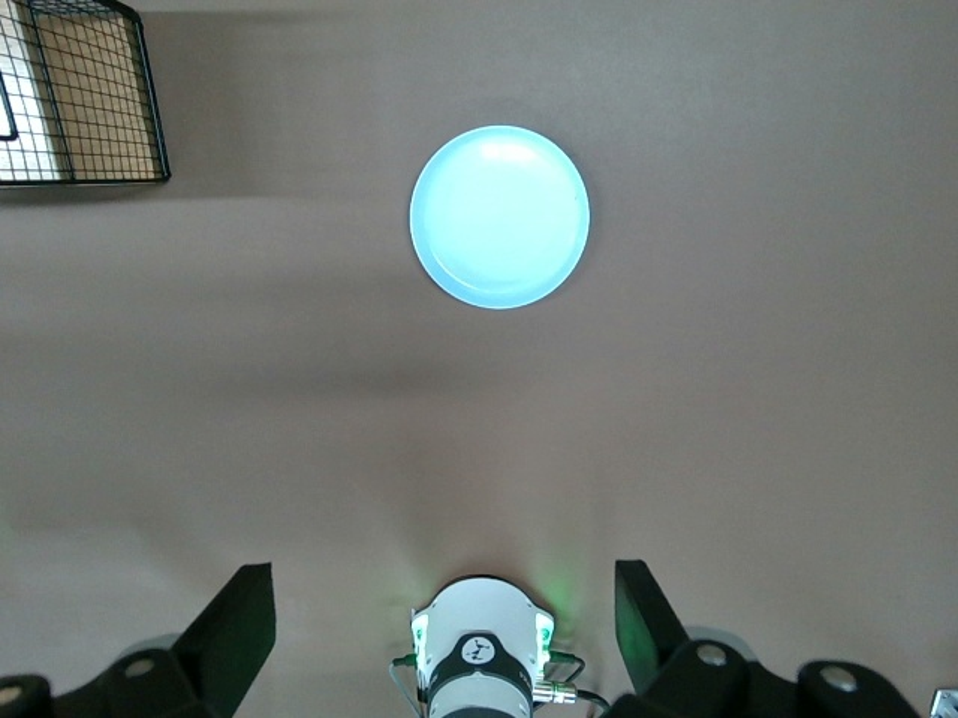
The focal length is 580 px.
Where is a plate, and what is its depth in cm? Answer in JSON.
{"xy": [500, 202], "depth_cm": 60.7}
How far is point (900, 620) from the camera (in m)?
0.78
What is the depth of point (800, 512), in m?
0.72
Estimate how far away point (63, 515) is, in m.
0.74
